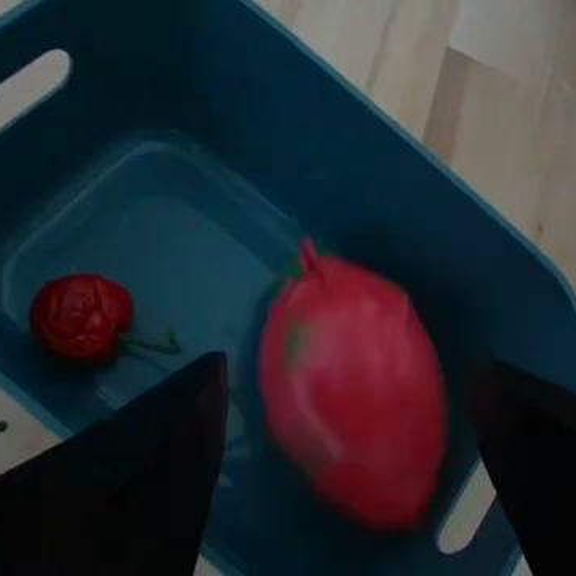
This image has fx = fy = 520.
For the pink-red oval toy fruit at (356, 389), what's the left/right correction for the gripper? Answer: Estimate: 0.3 cm right.
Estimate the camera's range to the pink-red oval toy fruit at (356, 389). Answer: The depth is 12.7 cm.
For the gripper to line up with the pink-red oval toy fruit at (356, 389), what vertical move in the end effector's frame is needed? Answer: The pink-red oval toy fruit at (356, 389) is 1.0 cm down.
